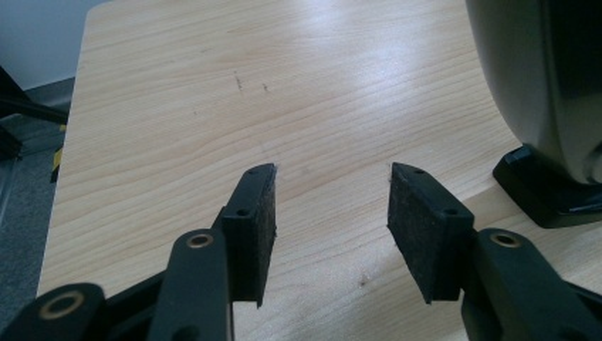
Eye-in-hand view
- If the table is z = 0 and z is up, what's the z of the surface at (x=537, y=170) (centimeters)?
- 1.8 cm
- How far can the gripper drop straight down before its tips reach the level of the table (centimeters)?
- 6.9 cm
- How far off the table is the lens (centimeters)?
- 16.3 cm
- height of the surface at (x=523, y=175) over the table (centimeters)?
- 1.6 cm
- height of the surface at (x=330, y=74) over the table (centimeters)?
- 0.0 cm
